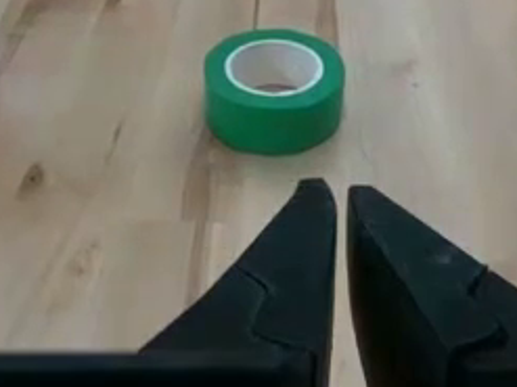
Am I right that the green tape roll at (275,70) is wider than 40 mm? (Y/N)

Y.

